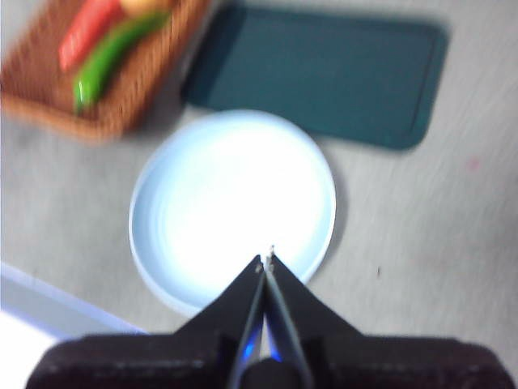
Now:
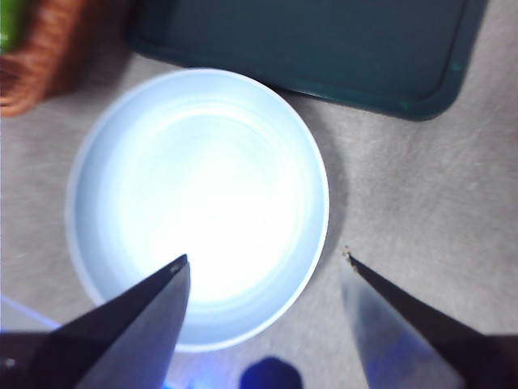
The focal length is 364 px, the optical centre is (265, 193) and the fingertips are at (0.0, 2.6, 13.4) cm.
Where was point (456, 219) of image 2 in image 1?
[429, 218]
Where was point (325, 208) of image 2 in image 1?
[331, 210]
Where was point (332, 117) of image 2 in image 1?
[337, 149]
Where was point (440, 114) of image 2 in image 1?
[414, 147]
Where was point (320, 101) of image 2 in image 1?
[329, 137]
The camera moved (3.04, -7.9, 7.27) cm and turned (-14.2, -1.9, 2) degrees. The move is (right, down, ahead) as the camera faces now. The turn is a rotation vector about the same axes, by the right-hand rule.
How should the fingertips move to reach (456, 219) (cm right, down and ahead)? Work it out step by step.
Same point in image 1: (429, 218)
Lens distortion: small
Without the rotation = (429, 218) rotated by (14.2, 1.9, -2) degrees = (446, 121)
Shift in y = 121 - 219 = -98 px
Pixels from centre = 121 - 193 = -72 px
Depth = (focal length × move down - pixels from centre × move ahead) / shift = (364 × (-7.9) - (-72) × 7.27) / (-98) = (-2875.6 - (-523.44)) / (-98) = -2352.16 / (-98) = 24.0 cm
Right of the camera = (x - centre x) × depth / focal length = (456 - 265) × 24.0 / 364 = 12.6 cm
Down from the camera = (y - centre y) × depth / focal length = (219 - 193) × 24.0 / 364 = 1.7 cm
Offset = (right, down, depth) - fingertips = (12.6, 1.7, 24.0) - (0.0, 2.6, 13.4) = (12.6, -0.9, 10.6) cm
Is that point where the fingertips would close? no
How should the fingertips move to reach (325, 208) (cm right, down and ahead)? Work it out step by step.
Same point in image 1: (331, 210)
Lens distortion: small
Without the rotation = (331, 210) rotated by (14.2, 1.9, -2) degrees = (344, 116)
Shift in y = 116 - 208 = -92 px
Pixels from centre = 116 - 193 = -77 px
Depth = (focal length × move down - pixels from centre × move ahead) / shift = (364 × (-7.9) - (-77) × 7.27) / (-92) = (-2875.6 - (-559.79)) / (-92) = -2315.81 / (-92) = 25.2 cm
Right of the camera = (x - centre x) × depth / focal length = (325 - 265) × 25.2 / 364 = 4.2 cm
Down from the camera = (y - centre y) × depth / focal length = (208 - 193) × 25.2 / 364 = 1.0 cm
Offset = (right, down, depth) - fingertips = (4.2, 1.0, 25.2) - (0.0, 2.6, 13.4) = (4.2, -1.6, 11.8) cm
Is that point where the fingertips would close? no
